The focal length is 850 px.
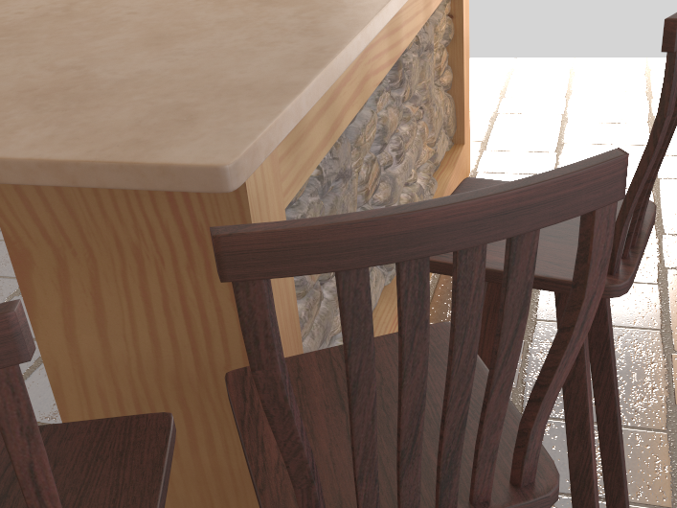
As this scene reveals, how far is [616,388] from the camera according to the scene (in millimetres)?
1932

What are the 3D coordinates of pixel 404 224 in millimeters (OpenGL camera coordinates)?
(58, 26, -750)

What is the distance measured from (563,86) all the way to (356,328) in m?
4.57

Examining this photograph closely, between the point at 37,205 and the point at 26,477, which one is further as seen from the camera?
the point at 37,205

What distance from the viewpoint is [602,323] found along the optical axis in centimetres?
184

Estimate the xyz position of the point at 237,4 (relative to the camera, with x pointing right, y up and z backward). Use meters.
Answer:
(-0.22, 0.54, -1.86)

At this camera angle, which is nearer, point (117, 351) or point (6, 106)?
point (6, 106)

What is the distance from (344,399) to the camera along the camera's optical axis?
127 cm

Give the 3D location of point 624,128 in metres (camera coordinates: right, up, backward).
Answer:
(1.48, 0.64, -4.39)

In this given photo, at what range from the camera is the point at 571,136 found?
4.36 meters

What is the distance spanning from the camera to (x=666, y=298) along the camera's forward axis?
9.75 feet

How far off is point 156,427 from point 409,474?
0.44m

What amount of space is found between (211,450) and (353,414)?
1.00 meters

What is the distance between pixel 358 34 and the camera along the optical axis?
1554 millimetres

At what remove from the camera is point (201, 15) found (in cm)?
179

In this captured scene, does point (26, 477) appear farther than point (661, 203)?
No

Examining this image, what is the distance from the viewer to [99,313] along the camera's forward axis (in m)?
1.71

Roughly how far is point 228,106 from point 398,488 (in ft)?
1.96

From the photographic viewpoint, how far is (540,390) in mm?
981

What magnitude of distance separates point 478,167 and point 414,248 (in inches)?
135

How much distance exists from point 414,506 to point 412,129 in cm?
210

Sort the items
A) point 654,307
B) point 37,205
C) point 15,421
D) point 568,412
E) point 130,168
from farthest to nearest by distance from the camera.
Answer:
1. point 654,307
2. point 568,412
3. point 37,205
4. point 130,168
5. point 15,421

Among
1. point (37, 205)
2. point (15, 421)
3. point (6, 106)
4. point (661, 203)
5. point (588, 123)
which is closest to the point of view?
point (15, 421)
